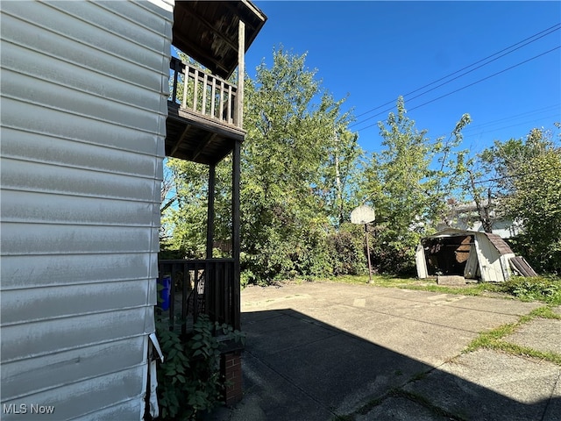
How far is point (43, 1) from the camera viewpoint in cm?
158

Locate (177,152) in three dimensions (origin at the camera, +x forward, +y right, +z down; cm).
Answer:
(396, -158, -89)

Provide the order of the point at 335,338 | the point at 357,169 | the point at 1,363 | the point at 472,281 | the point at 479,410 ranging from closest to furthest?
1. the point at 1,363
2. the point at 479,410
3. the point at 335,338
4. the point at 472,281
5. the point at 357,169

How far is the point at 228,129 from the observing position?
3049mm

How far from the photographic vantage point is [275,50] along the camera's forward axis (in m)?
11.3

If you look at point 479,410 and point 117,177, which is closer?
point 117,177

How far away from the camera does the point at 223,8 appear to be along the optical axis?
3.20m

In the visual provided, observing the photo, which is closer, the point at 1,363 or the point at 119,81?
the point at 1,363

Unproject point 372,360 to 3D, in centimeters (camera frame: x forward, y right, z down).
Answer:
(329, 117, 190)

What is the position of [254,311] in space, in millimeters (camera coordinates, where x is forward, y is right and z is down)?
(5969, -597, 2336)

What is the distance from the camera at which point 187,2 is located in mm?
3109

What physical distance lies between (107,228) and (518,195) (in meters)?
12.8

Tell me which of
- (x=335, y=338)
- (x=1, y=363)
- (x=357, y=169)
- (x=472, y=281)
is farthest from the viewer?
(x=357, y=169)

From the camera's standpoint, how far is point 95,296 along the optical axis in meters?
1.59

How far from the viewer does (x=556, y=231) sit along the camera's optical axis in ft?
28.3

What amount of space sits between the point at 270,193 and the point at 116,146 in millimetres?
7057

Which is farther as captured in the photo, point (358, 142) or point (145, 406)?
point (358, 142)

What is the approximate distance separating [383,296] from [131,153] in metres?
7.18

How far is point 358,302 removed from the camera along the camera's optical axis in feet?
21.2

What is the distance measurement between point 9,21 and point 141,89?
0.70m

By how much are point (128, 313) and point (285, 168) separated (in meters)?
8.09

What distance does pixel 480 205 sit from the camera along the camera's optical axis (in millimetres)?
14492

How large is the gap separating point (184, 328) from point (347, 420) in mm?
1625
